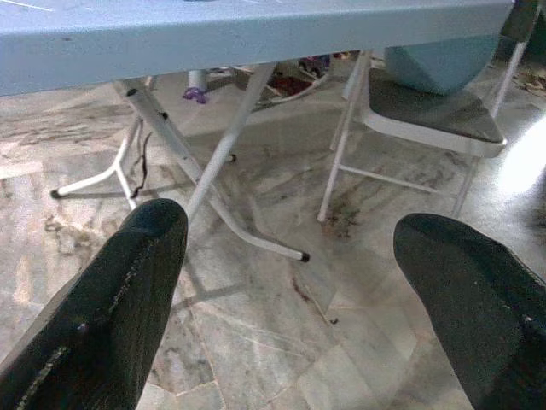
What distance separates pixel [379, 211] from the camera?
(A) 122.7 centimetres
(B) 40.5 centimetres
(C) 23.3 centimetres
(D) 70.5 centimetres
(A)
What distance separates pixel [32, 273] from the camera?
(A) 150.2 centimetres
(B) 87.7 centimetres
(B)
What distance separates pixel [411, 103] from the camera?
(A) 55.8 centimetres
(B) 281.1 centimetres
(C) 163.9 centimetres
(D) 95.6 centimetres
(D)
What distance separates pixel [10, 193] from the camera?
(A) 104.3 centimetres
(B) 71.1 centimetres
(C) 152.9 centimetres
(A)
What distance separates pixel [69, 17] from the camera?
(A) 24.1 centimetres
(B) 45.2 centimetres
(A)
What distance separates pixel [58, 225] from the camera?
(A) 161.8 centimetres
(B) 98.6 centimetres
(B)
